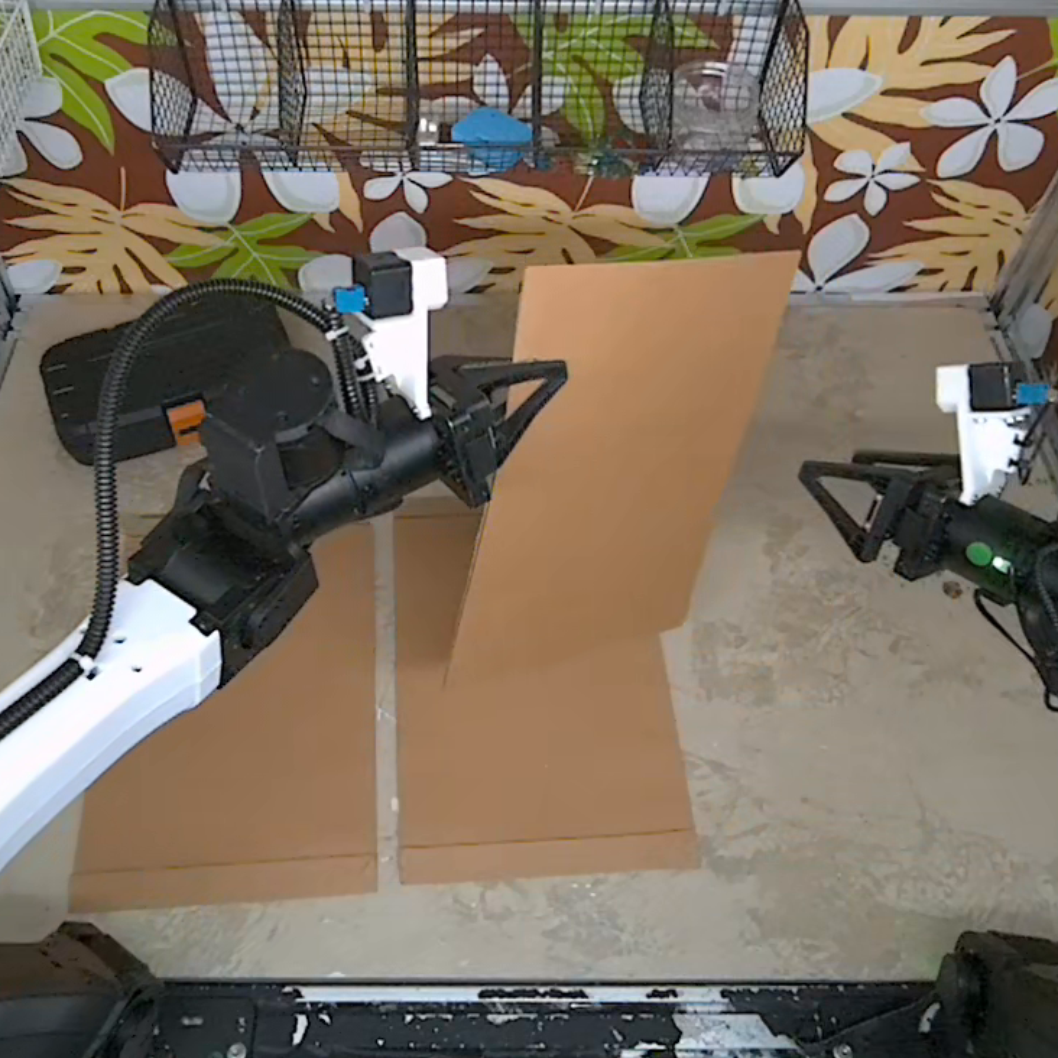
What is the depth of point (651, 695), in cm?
93.6
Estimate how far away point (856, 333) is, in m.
1.212
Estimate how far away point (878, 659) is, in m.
0.960
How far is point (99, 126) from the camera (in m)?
1.092
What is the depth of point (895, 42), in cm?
101.2
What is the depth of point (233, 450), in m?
0.522
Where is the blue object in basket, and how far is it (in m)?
(495, 140), 0.958 m
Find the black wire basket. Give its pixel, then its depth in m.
(508, 57), 1.011 m
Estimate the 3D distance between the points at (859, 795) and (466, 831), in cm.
32.7
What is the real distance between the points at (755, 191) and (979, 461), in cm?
55.2
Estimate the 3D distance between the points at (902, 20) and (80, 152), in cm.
82.7
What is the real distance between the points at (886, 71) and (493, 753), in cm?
75.2
